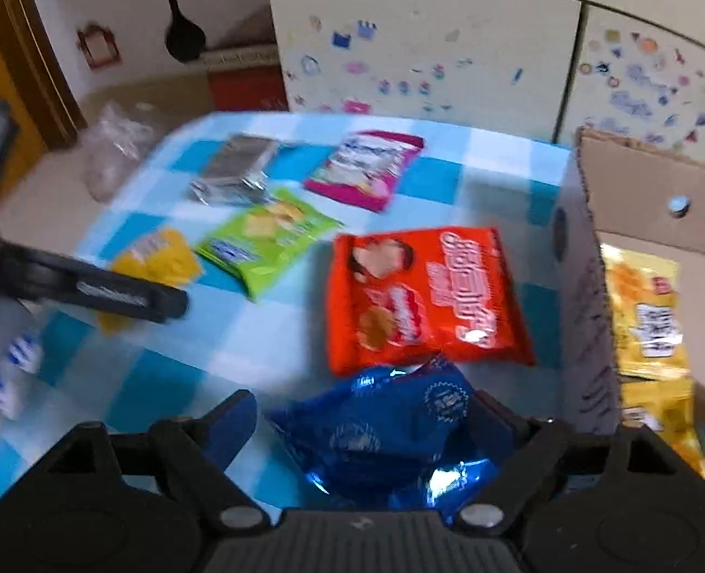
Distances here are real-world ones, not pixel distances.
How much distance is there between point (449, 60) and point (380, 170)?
0.123 metres

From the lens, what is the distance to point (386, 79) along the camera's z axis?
33.6 centimetres

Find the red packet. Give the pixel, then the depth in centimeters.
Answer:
(421, 294), 20.5 centimeters

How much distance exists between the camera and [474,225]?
0.895 ft

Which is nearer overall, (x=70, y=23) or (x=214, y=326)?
(x=214, y=326)

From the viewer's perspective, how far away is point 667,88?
0.789 feet

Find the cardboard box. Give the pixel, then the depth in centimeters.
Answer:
[583,283], 18.1 centimeters

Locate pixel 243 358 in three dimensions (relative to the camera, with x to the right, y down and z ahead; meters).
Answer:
(-0.063, 0.041, 0.226)

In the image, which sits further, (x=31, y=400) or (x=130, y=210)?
(x=130, y=210)

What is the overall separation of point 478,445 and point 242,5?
95.3cm

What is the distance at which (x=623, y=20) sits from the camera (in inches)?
8.47

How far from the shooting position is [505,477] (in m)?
0.065

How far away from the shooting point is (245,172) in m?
0.286

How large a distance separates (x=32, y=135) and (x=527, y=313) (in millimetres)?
1424

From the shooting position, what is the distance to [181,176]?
346mm

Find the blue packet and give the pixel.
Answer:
(388,437)

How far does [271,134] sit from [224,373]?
0.803 feet

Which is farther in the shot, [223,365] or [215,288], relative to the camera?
[215,288]

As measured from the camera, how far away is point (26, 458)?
19.1 centimetres

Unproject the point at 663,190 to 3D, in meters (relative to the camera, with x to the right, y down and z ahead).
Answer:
(0.208, -0.067, 0.211)
